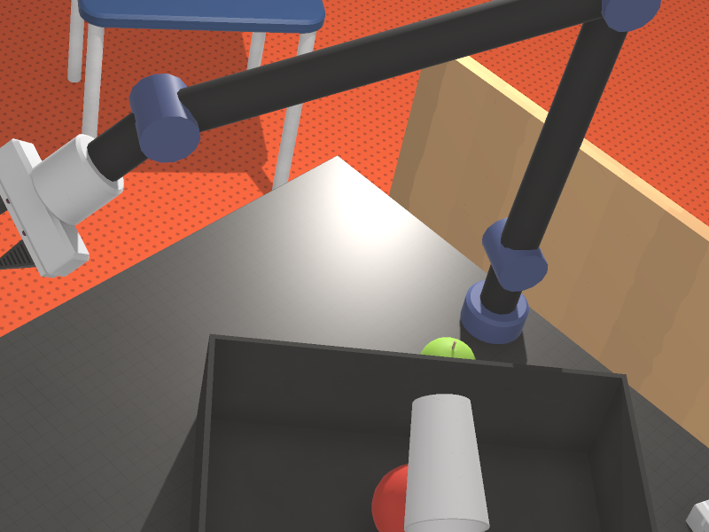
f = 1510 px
Prompt: distance from camera to the spot at pixel (500,256)? A rough figure will do.
Response: 5ft

Prompt: What's the depth of the cup near (444,468) in this frame? A rough figure will do.
Response: 4ft

Prompt: What's the range from the camera to the spot at pixel (122,184)? A rough figure will do.
Response: 4ft

Prompt: Taking depth into account, what's the distance between the spot at pixel (5,21) and the cup near (444,468)? A rough figure will do.
Response: 7ft

Prompt: How much more distant than the spot at pixel (435,465) is the spot at pixel (533,292)? A rough figure will do.
Response: 2ft

